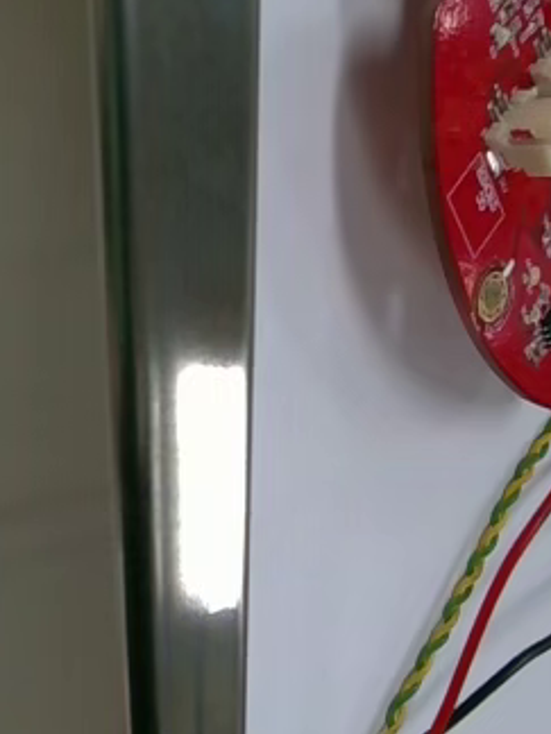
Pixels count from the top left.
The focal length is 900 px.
Between the spot at pixel (343,406) and the spot at pixel (309,30), which is nearer the lens?
The spot at pixel (309,30)
Between the spot at pixel (17,651) and the spot at pixel (273,680), which is nearer the lens?
The spot at pixel (17,651)
What's the depth of the spot at pixel (359,211) in this frame?
155 mm
Estimate the camera's range to the spot at pixel (280,485).
166 mm
